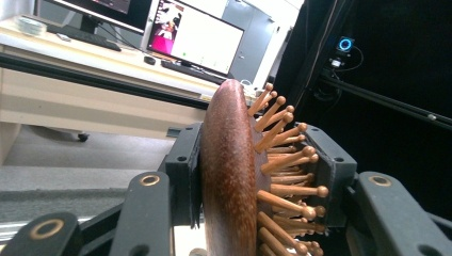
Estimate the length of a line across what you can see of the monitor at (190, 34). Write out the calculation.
Real size: about 59.8 cm
Opposite edges: (154, 22), (236, 50)
Size in pixels = sqrt((236 - 154)^2 + (50 - 22)^2) = 87 px
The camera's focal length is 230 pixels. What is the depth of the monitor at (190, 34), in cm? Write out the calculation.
Depth = focal length * real size / size in pixels = 230 * 59.8 / 87 = 158.1 cm
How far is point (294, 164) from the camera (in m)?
0.09
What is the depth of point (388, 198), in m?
0.07
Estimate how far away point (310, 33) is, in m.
1.20
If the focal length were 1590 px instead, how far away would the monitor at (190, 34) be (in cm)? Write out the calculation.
Depth = focal length * real size / size in pixels = 1590 * 59.8 / 87 = 1092.9 cm
